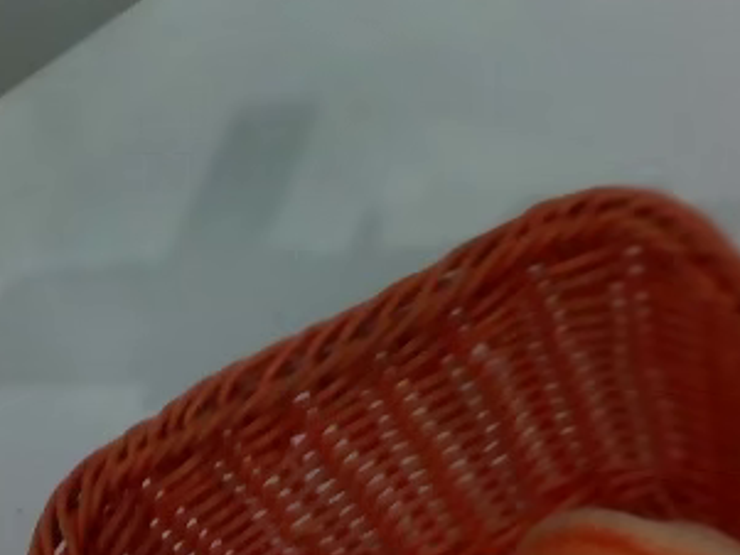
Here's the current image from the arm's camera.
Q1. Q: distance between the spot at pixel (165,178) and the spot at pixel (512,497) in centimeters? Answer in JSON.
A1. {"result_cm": 24.0}

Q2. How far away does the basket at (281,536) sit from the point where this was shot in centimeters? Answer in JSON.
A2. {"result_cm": 43.5}

